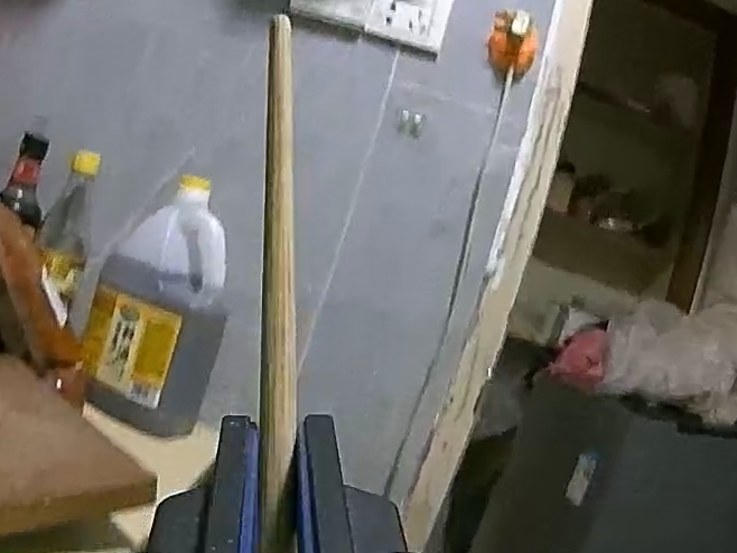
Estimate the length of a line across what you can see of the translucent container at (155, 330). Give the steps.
Actual size ≈ 13.4 cm
Edge pixels: (97, 283), (226, 320)
Apparent size = √((226 − 97)² + (320 − 283)²) = 134 px
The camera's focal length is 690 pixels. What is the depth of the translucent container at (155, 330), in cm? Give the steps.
Depth = focal length × actual size ÷ apparent size = 690 × 13.4 ÷ 134 = 69.0 cm
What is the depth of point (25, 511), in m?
0.350
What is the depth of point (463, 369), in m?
0.716
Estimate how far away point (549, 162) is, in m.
0.721
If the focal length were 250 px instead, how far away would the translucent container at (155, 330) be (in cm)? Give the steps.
Depth = focal length × actual size ÷ apparent size = 250 × 13.4 ÷ 134 = 25.0 cm
